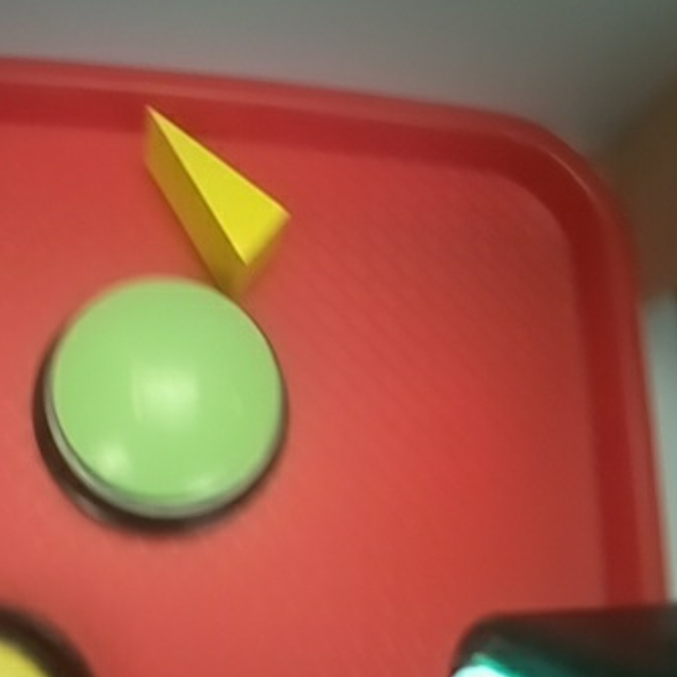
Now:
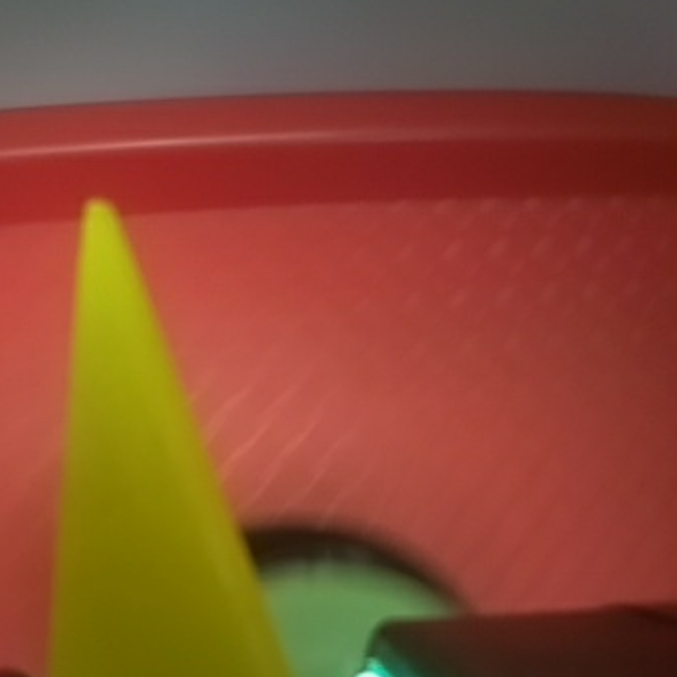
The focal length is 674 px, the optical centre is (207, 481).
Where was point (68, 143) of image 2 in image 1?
[33, 75]
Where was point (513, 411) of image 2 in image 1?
[303, 269]
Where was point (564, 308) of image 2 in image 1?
[340, 211]
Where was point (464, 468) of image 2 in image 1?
[267, 299]
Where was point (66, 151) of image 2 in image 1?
[31, 80]
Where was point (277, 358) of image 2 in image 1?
[150, 218]
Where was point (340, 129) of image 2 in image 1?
[195, 84]
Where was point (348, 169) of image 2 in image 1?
[201, 111]
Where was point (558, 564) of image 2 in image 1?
[330, 370]
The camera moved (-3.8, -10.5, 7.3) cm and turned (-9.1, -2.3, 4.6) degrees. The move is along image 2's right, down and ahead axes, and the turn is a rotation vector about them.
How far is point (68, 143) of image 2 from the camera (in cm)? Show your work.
Same point in image 1: (33, 75)
Lens distortion: too large to triangulate
Depth by eye ~ 13.9 cm
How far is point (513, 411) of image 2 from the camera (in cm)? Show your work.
Same point in image 1: (303, 269)
Lens distortion: small
Without the rotation = (303, 269) rotated by (9.1, 2.3, -4.6) degrees = (315, 133)
Disparity in y = 133 - 411 = -278 px
Pixels from centre = 133 - 481 = -348 px
Depth = (focal length * move down - pixels from centre * move ahead) / disparity = (674 * (-10.5) - (-348) * 7.3) / (-278) = (-7077 - (-2540.4)) / (-278) = -4536.6 / (-278) = 16.3 cm
